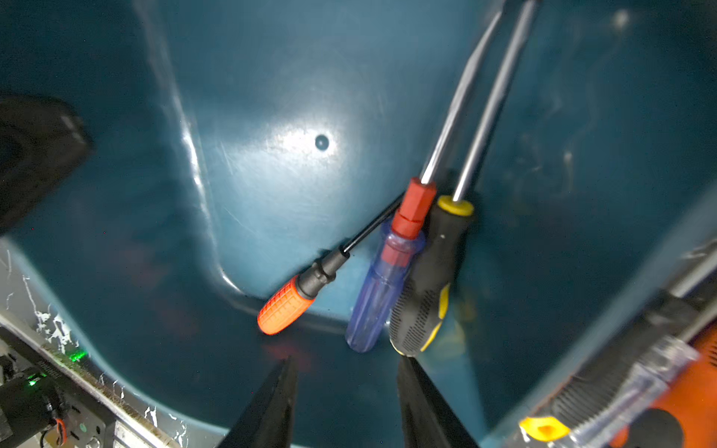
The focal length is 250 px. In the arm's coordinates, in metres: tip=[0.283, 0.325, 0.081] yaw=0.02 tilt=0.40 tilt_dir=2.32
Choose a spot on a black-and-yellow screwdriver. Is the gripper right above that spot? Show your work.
Black-and-yellow screwdriver: pixel (422, 305)
Where the gripper would land: (371, 317)
Gap right in the image: about 0.025 m
Gap up in the image: about 0.011 m
Image right, in the arm's axes = (cos(yaw), sin(yaw)) = (cos(0.02), sin(0.02)) = (1.000, 0.020)
Image up, in the arm's axes = (-sin(yaw), cos(yaw)) = (-0.020, 1.000)
Move = gap right * image right + gap up * image up = 0.025 * (1.000, 0.020) + 0.011 * (-0.020, 1.000) = (0.025, 0.011) m
Target = tip + move = (0.283, 0.325) + (0.025, 0.011) = (0.308, 0.336) m
Distance to move = sqrt(0.025^2 + 0.011^2) = 0.027 m
Lined up (within 0.02 m)? 0.027 >= 0.02, so no
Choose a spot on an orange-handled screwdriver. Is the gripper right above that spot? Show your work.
Orange-handled screwdriver: pixel (292, 299)
Where the gripper would land: (371, 317)
Gap right in the image: about -0.042 m
Gap up in the image: about 0.007 m
Image right, in the arm's axes = (cos(yaw), sin(yaw)) = (cos(0.02), sin(0.02)) = (1.000, 0.020)
Image up, in the arm's axes = (-sin(yaw), cos(yaw)) = (-0.020, 1.000)
Move = gap right * image right + gap up * image up = -0.042 * (1.000, 0.020) + 0.007 * (-0.020, 1.000) = (-0.042, 0.006) m
Target = tip + move = (0.283, 0.325) + (-0.042, 0.006) = (0.241, 0.331) m
Distance to move = sqrt((-0.042)^2 + 0.006^2) = 0.042 m
Lined up (within 0.02 m)? 0.042 >= 0.02, so no
